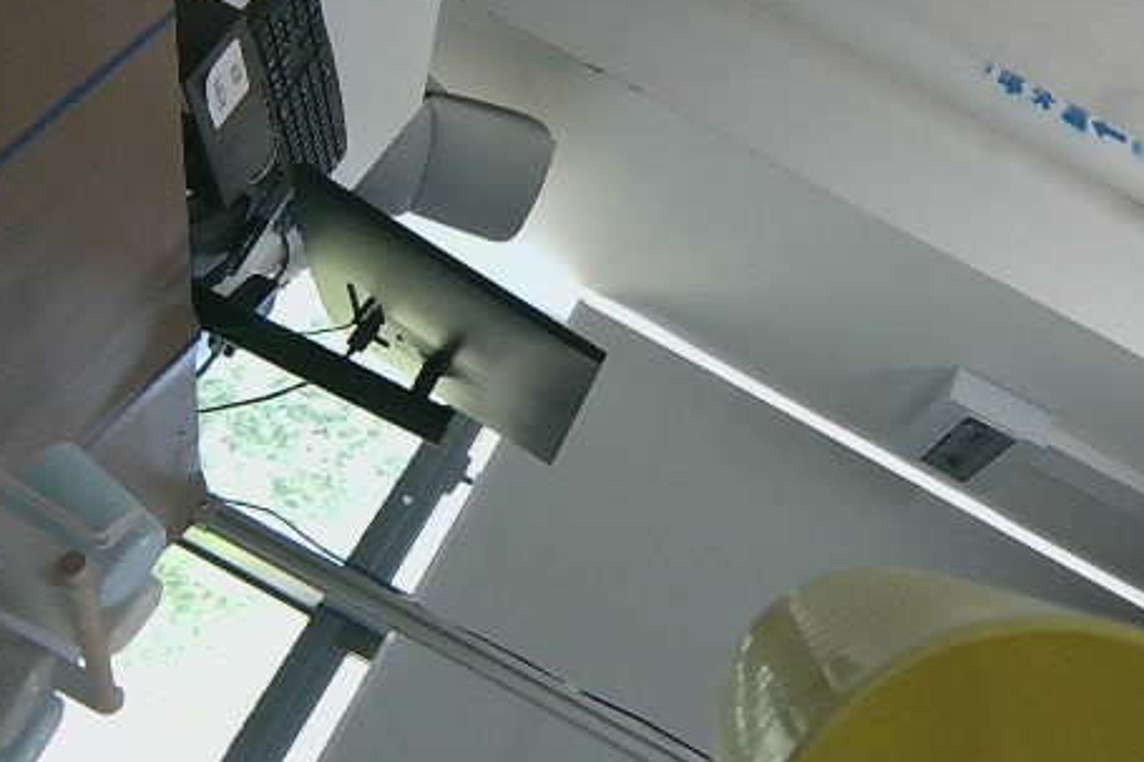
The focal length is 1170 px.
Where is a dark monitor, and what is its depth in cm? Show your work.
Location: (494, 358)
Edges: (303, 239), (576, 409)
Size in the image = √((576 - 303)² + (409 - 239)²) = 322 px
True size ≈ 31.2 cm
Depth = focal length · true size / size in the image = 1170 · 31.2 / 322 = 113.4 cm
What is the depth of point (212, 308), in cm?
120.0
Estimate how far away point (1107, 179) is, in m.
2.482
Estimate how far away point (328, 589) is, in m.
1.313
